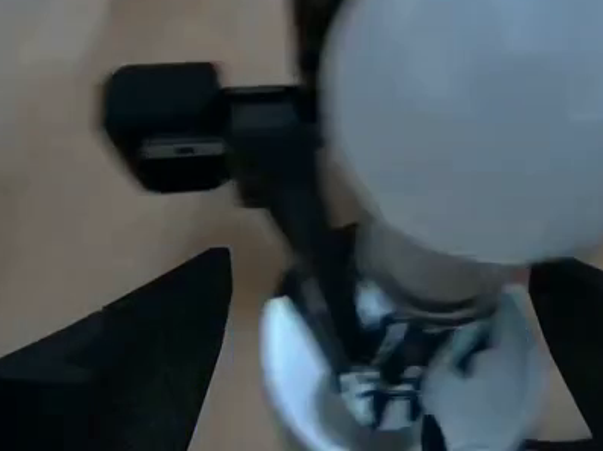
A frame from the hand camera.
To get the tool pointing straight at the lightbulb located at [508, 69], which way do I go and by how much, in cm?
1.6 cm to the right and 4.5 cm up.
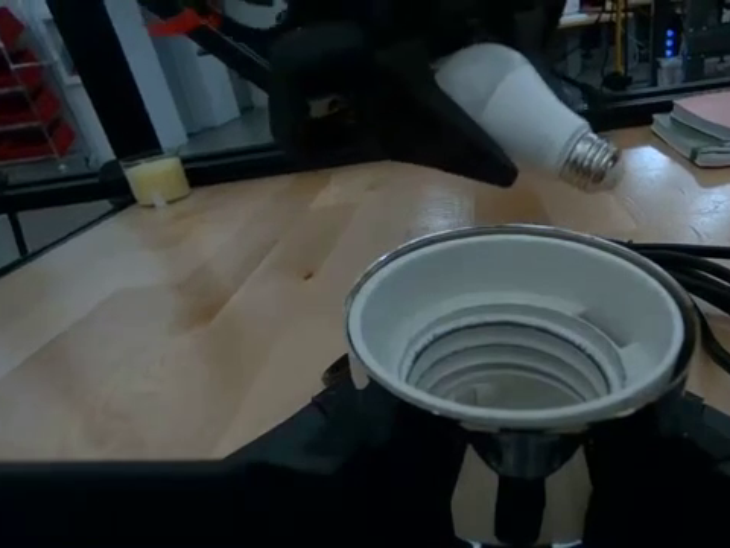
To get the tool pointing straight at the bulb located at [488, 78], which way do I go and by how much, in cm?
1.1 cm to the right and 6.1 cm up.
